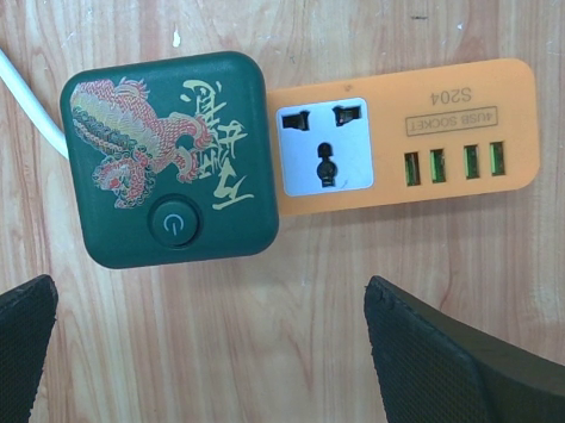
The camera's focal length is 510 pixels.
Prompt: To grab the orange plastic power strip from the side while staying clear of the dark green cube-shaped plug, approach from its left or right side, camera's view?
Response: right

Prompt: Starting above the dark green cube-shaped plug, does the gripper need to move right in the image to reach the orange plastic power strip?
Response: yes

